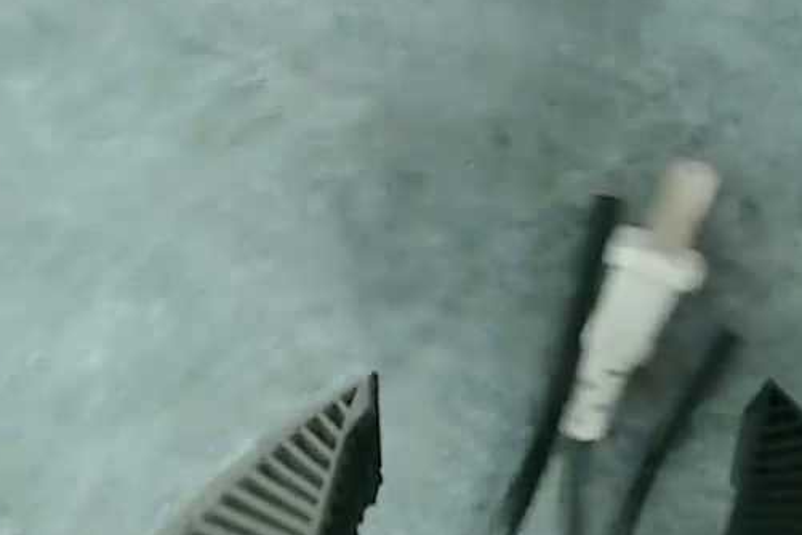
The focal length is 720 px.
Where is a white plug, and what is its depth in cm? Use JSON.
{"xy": [655, 265], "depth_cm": 12.2}
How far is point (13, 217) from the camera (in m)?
0.190
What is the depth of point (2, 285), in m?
0.190
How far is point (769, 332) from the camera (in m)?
0.136
